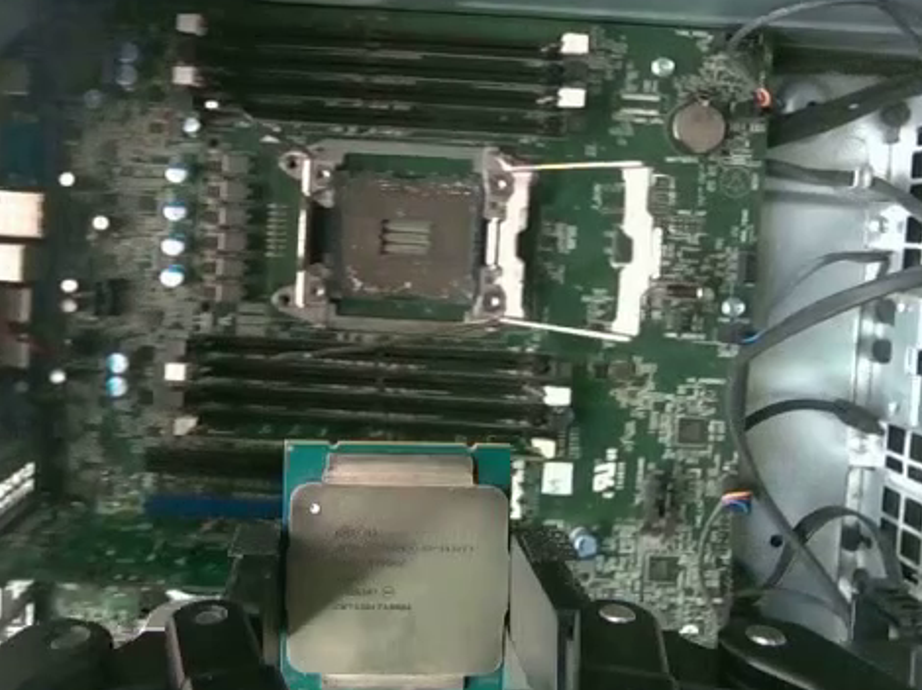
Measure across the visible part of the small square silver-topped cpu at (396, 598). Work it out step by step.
Physical size ≈ 3.7 cm
Opposite edges: (395, 674), (399, 486)
Size in the image = √((399 - 395)² + (674 - 486)²) = 188 px
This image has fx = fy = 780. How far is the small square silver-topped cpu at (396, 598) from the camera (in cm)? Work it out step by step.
Distance from the camera = focal length × physical size / size in the image = 780 × 3.7 / 188 = 15.4 cm
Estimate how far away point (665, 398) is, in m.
0.317
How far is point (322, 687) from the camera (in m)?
0.148
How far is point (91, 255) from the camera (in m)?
0.317
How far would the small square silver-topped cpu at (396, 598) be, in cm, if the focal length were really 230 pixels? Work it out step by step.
Distance from the camera = focal length × physical size / size in the image = 230 × 3.7 / 188 = 4.5 cm
